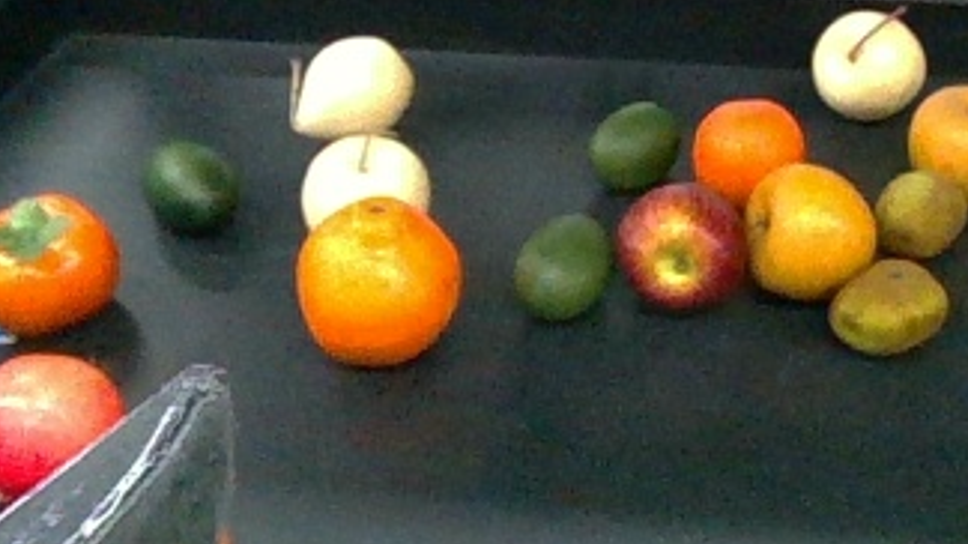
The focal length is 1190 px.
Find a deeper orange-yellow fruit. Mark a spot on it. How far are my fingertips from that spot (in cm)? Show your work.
Where the fingertips would meet: at (703, 413), depth ≈ 10.0 cm
Deeper orange-yellow fruit: at (805, 219), depth ≈ 74.0 cm
Forward = object depth - fingertip depth = 74.0 - 10.0 = 64.0 cm
Right of the fingertips ≈ 11.3 cm
Down from the fingertips ≈ 2.3 cm
Distance = sqrt(forward^2 + right^2 + down^2) = sqrt(64.0^2 + 11.3^2 + 2.3^2) = 65.0 cm
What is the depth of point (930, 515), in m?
0.617
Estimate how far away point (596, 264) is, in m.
0.750
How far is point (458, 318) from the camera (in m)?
0.753
